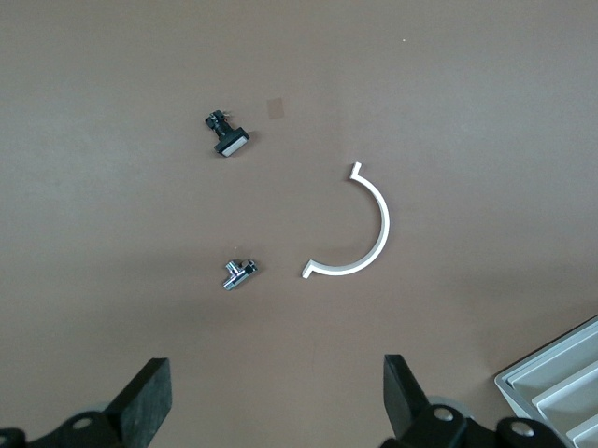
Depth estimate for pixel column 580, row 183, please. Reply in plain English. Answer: Its depth is about 555 mm.
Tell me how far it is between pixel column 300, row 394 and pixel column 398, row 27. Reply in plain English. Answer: Roughly 598 mm in a straight line.
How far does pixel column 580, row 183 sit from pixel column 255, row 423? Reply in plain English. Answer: That's roughly 652 mm.
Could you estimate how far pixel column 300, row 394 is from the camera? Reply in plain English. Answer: The camera is 606 mm from pixel column 300, row 394.
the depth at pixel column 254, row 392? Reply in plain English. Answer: 606 mm or so.
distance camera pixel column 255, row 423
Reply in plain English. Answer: 613 mm, roughly.
